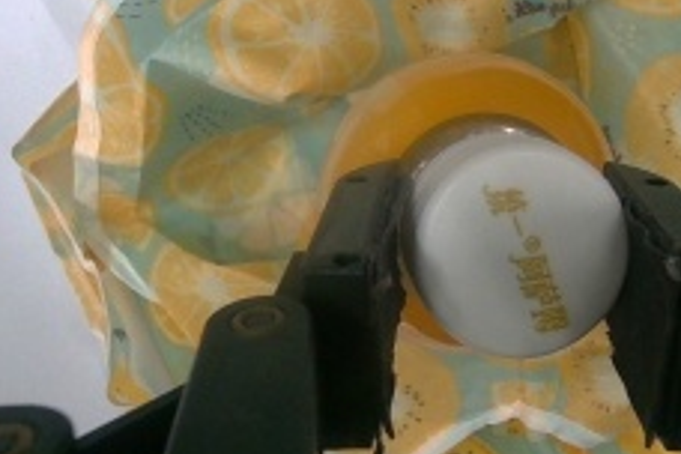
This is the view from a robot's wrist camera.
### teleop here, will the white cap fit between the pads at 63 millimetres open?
Yes.

